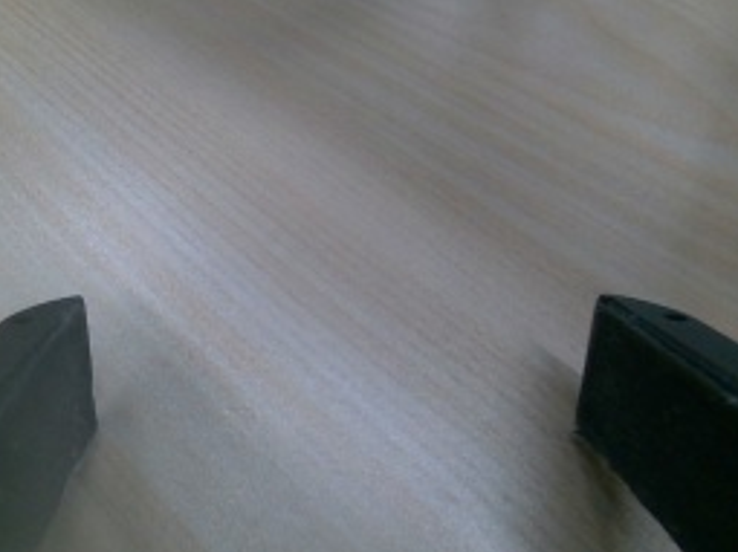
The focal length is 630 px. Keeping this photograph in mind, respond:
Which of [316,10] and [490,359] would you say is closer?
[490,359]

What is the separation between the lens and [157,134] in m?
0.130

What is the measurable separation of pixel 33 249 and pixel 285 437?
0.061 metres

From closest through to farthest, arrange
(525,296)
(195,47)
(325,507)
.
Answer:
(325,507) → (525,296) → (195,47)

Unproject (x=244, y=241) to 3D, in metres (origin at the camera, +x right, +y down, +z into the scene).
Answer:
(-0.024, -0.007, 0.119)

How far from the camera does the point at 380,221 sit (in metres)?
0.125

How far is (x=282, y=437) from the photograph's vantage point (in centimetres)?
10.1

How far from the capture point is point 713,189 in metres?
0.137

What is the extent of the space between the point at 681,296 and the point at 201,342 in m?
0.087

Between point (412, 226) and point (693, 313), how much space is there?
0.171 ft

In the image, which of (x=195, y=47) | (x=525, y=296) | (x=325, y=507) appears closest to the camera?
(x=325, y=507)

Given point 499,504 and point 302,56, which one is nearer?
point 499,504

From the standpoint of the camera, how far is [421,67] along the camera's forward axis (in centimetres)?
14.7

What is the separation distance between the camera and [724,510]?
0.071 meters

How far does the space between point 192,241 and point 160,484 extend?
0.046 m

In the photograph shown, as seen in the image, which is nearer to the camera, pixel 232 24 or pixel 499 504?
pixel 499 504

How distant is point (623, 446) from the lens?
8.7 centimetres

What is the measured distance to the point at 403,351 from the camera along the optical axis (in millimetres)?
111

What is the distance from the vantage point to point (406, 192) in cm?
12.9

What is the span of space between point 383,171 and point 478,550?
73 millimetres

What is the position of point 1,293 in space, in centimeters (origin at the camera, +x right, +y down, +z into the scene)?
(-6.7, 0.3, 10.7)

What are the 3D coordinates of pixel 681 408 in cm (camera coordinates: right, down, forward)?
(3.5, 1.5, 7.7)
